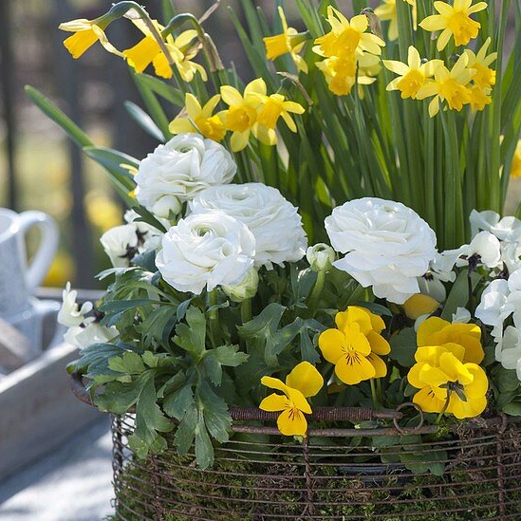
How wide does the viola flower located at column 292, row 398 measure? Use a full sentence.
The viola flower located at column 292, row 398 has a width of 2.7 centimetres.
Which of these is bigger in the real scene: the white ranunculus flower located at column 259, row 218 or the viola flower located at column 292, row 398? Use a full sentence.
Of the white ranunculus flower located at column 259, row 218 and the viola flower located at column 292, row 398, the object with the longer maximum extent is the white ranunculus flower.
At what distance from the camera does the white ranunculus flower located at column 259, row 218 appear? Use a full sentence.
Looking through the camera, the white ranunculus flower located at column 259, row 218 is about 90.3 centimetres away.
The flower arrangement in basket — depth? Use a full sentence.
Looking through the camera, the flower arrangement in basket is about 88.2 centimetres away.
